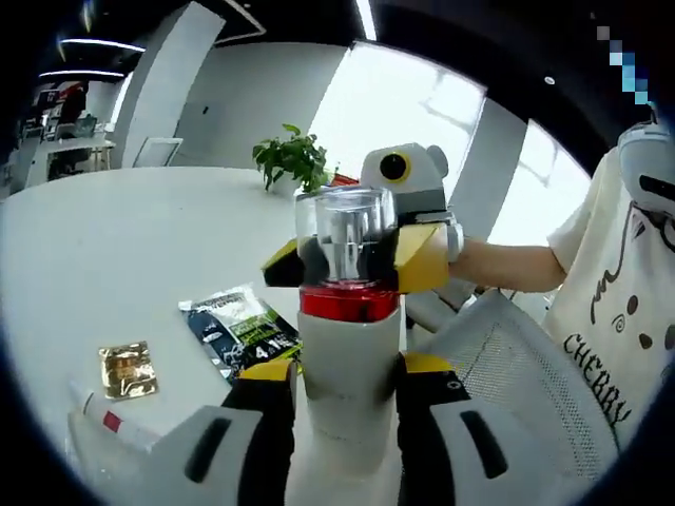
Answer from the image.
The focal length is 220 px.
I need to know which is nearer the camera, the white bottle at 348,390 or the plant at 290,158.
white bottle
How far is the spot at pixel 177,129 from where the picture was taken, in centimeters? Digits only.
242.9
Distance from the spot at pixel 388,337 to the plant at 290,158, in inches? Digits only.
37.0
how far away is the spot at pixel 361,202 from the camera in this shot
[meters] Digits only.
0.078
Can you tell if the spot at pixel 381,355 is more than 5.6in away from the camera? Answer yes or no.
no
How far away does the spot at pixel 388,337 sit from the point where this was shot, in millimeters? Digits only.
80
